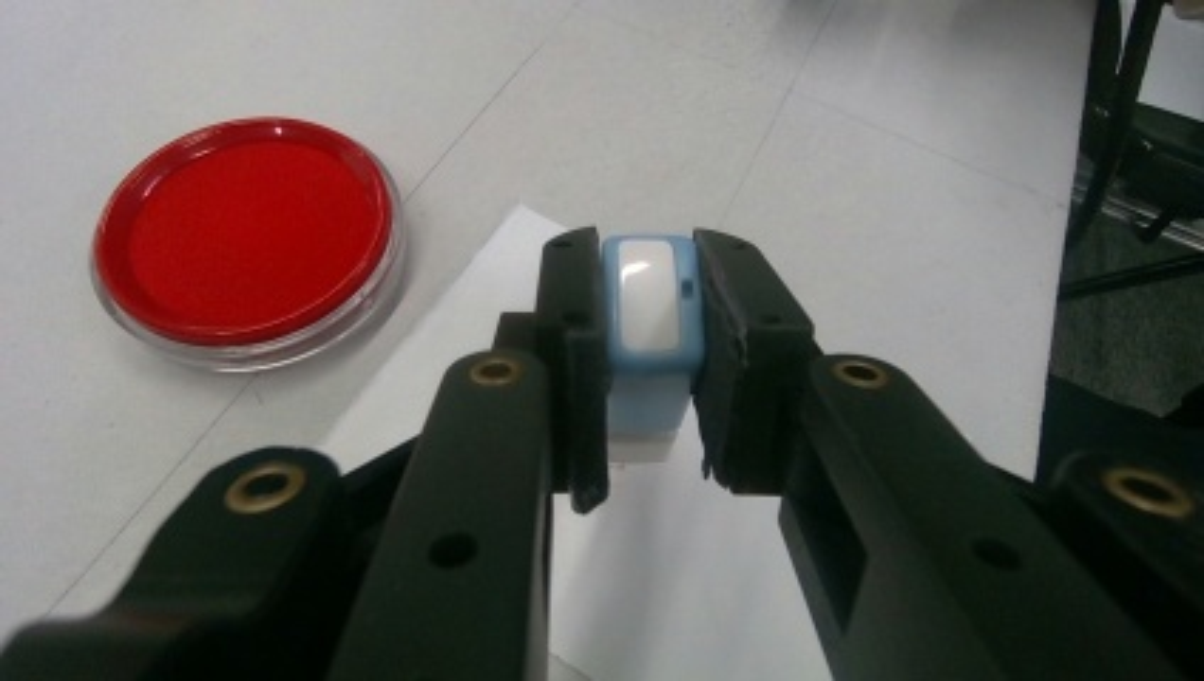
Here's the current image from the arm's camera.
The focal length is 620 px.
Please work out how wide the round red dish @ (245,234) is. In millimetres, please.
Just about 75 millimetres.
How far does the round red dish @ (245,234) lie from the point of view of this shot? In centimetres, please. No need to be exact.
About 17 centimetres from the camera.
